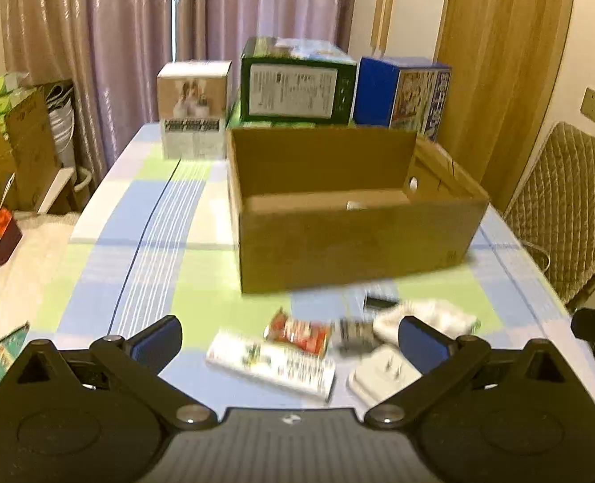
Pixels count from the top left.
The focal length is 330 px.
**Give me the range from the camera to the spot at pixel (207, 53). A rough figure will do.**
about 134 centimetres

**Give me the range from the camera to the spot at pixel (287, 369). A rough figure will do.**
about 31 centimetres

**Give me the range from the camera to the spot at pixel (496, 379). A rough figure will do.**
about 8 centimetres

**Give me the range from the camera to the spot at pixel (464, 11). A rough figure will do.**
about 63 centimetres

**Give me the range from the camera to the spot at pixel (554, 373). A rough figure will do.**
about 7 centimetres

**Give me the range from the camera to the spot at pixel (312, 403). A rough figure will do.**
about 31 centimetres

